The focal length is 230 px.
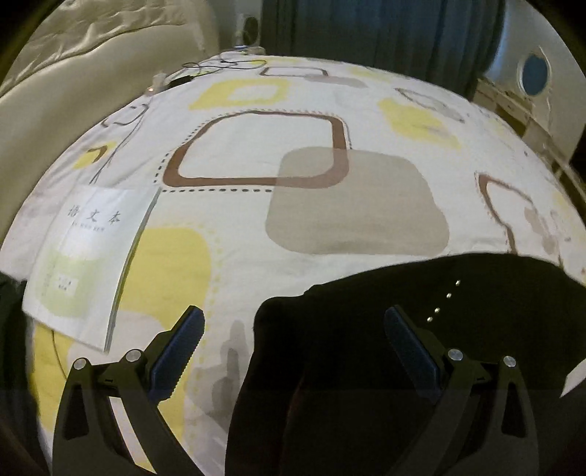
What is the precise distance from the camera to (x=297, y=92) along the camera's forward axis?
0.502 metres

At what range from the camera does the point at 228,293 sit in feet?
0.608

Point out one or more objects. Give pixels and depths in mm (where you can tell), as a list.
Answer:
- thin booklet [84, 256]
- bed [330, 154]: 313 mm
- waistband [366, 330]: 150 mm
- cream tufted headboard [73, 73]

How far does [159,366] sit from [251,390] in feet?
0.274

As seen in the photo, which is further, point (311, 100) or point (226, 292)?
point (311, 100)

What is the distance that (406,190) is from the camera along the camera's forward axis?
0.276 metres

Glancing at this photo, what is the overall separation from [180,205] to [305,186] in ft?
0.510

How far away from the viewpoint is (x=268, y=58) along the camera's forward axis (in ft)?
3.091

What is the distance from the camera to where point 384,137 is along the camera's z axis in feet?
1.198

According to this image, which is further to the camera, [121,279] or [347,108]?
[347,108]

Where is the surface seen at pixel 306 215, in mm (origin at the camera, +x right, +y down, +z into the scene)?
(10, -32, 240)

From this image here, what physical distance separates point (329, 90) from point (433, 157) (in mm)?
376

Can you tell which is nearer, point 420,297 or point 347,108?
point 420,297

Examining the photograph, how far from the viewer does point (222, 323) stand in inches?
6.68

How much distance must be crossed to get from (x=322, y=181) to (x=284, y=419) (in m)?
0.254

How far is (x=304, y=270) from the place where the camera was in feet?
0.663

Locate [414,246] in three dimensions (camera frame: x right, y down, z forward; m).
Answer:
(0.129, 0.001, 0.222)

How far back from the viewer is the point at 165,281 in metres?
0.187
